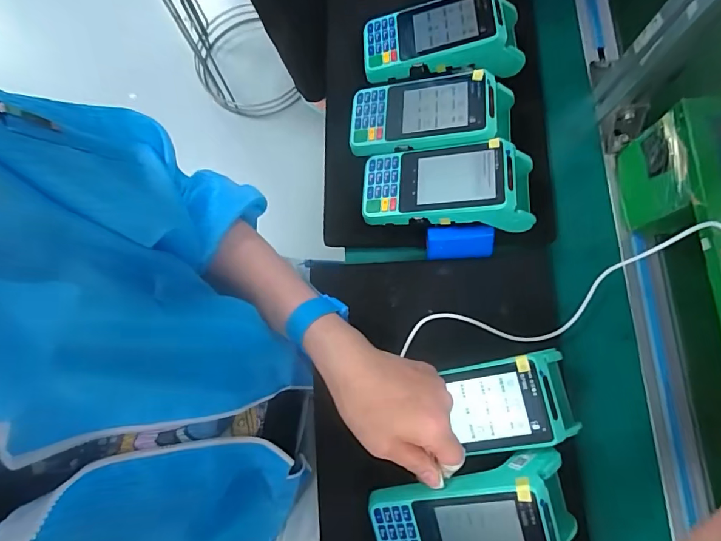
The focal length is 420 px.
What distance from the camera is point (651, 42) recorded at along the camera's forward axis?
373 millimetres

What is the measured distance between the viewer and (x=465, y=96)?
16.56 inches

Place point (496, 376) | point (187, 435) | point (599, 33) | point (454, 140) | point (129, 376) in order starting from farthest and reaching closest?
point (599, 33)
point (454, 140)
point (496, 376)
point (187, 435)
point (129, 376)

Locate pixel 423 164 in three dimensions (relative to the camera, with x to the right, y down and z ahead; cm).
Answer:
(6.5, -10.9, 42.8)

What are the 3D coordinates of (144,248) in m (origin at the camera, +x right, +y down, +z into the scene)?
(-0.148, -0.015, 0.294)

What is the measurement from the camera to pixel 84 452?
254 mm

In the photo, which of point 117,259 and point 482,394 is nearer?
point 117,259

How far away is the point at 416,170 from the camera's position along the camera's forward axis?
0.425m

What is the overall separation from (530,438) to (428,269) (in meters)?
0.182

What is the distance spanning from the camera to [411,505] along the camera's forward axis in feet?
1.173

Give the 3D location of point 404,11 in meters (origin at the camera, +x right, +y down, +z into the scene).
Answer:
(0.049, -0.286, 0.462)

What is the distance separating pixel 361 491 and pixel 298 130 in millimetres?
1105

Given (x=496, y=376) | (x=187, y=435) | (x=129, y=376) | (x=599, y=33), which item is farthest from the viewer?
(x=599, y=33)

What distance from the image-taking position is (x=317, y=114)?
1257 millimetres

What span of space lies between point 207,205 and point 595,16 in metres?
0.486

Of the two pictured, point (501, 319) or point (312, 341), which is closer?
point (312, 341)

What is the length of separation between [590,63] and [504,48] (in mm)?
134

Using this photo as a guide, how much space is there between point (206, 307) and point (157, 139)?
0.182 meters

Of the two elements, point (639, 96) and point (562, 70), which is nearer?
point (639, 96)

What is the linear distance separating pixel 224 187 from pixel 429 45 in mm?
262

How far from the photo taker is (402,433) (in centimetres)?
32.0

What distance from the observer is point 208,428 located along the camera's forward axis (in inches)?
13.78

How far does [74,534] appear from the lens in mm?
239
